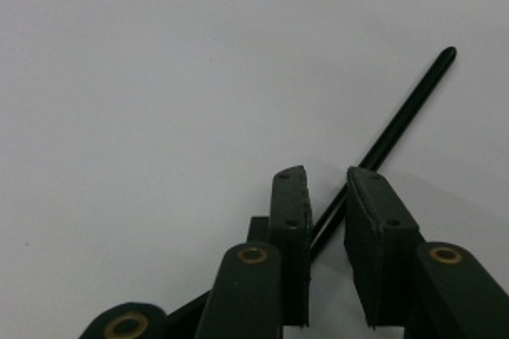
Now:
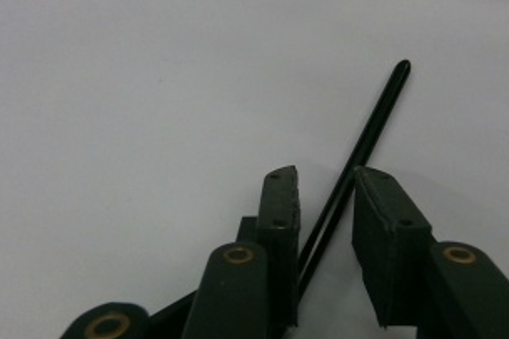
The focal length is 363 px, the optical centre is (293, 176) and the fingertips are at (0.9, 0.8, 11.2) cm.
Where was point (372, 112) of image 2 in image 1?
[402, 106]
